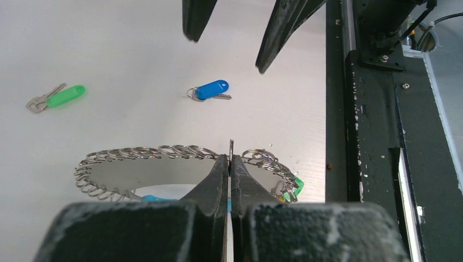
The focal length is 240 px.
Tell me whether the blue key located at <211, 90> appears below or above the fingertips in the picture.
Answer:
In the picture, the blue key located at <211, 90> is above the fingertips.
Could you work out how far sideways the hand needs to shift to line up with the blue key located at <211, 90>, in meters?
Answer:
Approximately 0.027 m left.
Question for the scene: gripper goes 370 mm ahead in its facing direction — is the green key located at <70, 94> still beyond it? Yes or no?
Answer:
no
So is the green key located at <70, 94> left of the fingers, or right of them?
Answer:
Left, as far as I can tell.
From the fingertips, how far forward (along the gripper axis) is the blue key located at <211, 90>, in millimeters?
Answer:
Looks like 168 mm.
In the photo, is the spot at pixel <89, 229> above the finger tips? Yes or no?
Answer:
No.
